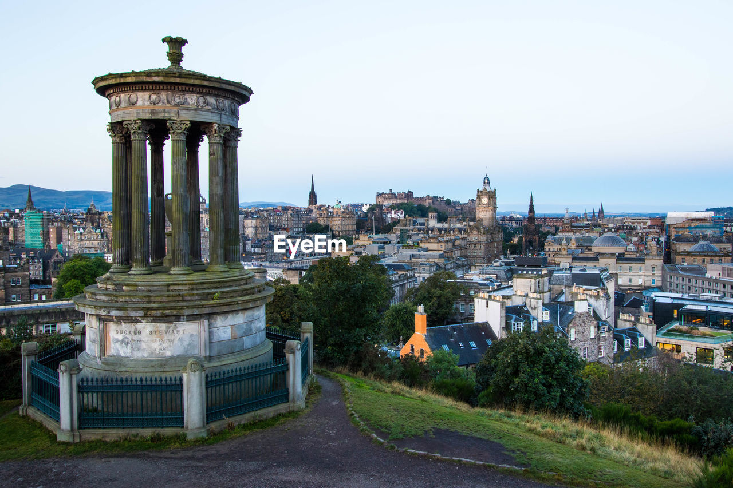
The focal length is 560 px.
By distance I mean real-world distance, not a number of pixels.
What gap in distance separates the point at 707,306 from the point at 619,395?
41135 mm

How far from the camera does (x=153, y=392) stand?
13.5m

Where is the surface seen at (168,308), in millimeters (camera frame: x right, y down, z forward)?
(-5065, 1656, 14234)

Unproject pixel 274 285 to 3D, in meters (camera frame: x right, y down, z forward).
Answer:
(-7.84, 3.55, 47.16)

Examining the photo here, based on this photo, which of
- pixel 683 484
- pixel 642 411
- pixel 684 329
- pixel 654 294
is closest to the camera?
pixel 683 484

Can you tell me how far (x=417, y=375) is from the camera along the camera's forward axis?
23875 millimetres

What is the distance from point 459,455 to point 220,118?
36.5ft

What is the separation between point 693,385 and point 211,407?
794 inches

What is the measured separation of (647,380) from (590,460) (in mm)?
14885

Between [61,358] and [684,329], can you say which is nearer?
[61,358]

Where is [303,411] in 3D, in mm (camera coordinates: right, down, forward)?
(-1711, 4520, 15031)

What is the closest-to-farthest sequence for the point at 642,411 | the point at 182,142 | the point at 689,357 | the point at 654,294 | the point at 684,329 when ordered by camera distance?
the point at 182,142 → the point at 642,411 → the point at 689,357 → the point at 684,329 → the point at 654,294

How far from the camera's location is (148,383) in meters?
13.9

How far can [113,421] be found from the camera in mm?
13062

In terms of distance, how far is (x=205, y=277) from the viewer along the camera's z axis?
1520 centimetres

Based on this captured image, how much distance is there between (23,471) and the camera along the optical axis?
11.5 metres

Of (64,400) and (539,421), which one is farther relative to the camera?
(539,421)

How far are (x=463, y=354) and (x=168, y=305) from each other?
106 feet

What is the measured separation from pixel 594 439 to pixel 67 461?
41.7ft

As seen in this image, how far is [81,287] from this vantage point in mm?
71375

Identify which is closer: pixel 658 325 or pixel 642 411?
pixel 642 411

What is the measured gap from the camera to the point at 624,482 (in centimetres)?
1108

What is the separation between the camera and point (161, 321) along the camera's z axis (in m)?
14.4
